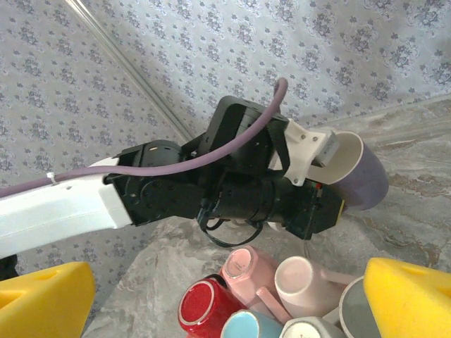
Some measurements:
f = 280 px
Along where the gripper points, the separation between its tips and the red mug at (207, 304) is 21.7 centimeters.
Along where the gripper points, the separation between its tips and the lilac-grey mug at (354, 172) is 22.7 centimeters.
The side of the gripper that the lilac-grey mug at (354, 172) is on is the right.
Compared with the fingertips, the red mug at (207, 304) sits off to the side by 2.9 centimeters left.
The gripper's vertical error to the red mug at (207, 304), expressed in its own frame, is 28.8 centimeters down.
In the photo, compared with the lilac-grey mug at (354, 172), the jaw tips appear lower.
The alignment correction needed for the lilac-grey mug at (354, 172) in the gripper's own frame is 15.4 centimeters right and 7.3 centimeters down.
